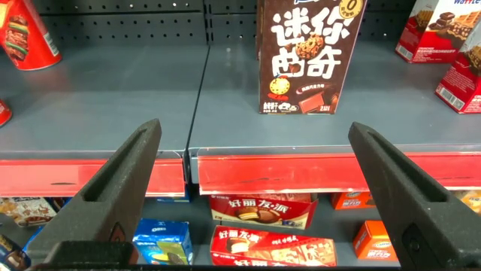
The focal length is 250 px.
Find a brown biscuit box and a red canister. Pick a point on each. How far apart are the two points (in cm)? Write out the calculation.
Brown biscuit box: at (310, 27), depth ≈ 23.3 cm
Red canister: at (25, 40), depth ≈ 38.0 cm
Gap in the image plane ≈ 39.9 cm
Depth gap = 38.0 − 23.3 = 14.7 cm
Distance = √(gap in the image plane² + depth gap²) = √(39.9² + 14.7²) = 42.5 cm
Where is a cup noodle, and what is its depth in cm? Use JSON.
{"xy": [441, 21], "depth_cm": 35.1}
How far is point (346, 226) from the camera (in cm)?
62.2
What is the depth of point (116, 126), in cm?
28.5
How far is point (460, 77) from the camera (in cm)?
28.6
